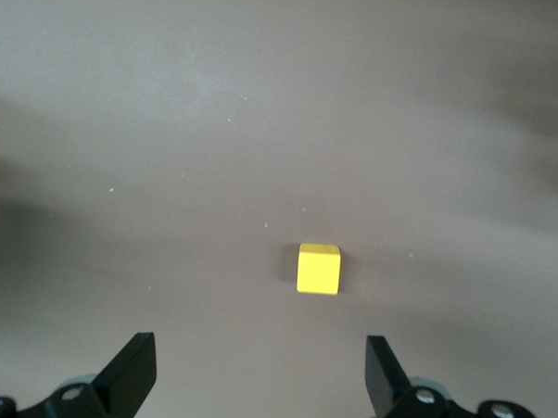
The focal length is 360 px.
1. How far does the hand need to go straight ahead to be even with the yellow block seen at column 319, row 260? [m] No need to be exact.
0.26
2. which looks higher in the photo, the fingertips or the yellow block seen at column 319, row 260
The yellow block seen at column 319, row 260.
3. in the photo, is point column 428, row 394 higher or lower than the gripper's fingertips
Lower.
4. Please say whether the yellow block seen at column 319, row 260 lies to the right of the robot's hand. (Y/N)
Y.
